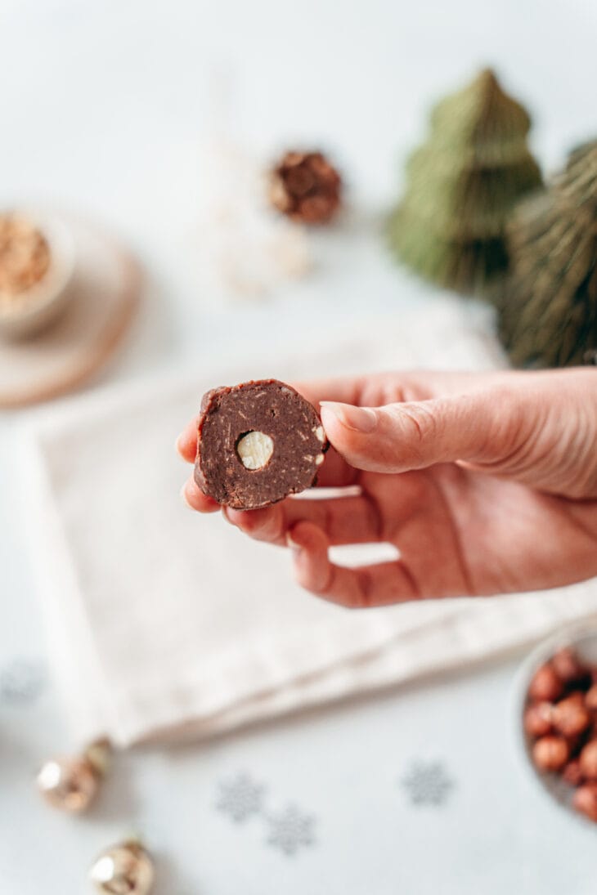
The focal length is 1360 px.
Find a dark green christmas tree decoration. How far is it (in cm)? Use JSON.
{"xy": [465, 189], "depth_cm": 56.7}
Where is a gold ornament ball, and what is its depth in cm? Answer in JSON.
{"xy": [68, 783], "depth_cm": 50.2}
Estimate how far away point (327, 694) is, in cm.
52.6
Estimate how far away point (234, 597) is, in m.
0.543
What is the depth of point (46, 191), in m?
0.650
